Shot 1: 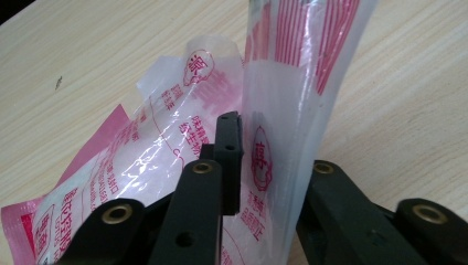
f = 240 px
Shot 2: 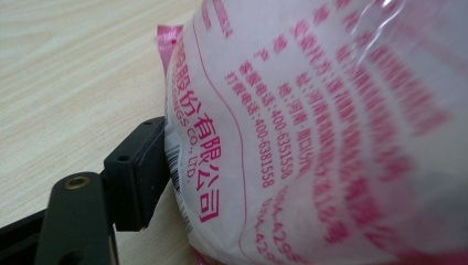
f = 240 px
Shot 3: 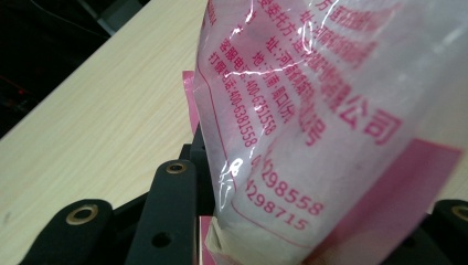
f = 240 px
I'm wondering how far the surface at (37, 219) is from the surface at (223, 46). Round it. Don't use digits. Twenty-eight centimetres
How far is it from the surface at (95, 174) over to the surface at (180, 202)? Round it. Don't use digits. Twenty-two centimetres
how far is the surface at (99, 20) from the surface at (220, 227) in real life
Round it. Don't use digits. One hundred sixty-three centimetres
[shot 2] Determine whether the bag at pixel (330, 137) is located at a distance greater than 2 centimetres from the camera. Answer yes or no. Yes
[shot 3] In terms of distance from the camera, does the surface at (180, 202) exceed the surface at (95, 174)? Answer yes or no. No
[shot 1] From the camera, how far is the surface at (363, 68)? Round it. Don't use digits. Thirteen centimetres
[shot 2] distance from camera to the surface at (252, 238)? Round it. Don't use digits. Six centimetres
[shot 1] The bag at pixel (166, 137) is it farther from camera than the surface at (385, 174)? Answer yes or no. Yes
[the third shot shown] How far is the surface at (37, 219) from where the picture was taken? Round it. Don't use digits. Twenty-five centimetres
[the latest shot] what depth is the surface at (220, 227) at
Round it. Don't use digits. Seven centimetres
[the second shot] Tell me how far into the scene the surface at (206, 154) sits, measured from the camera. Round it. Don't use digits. Seven centimetres
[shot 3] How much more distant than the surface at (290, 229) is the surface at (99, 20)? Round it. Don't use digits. One hundred thirty centimetres
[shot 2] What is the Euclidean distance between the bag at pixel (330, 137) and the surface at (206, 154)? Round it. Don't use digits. Four centimetres
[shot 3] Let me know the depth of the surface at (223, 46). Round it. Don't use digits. Ten centimetres
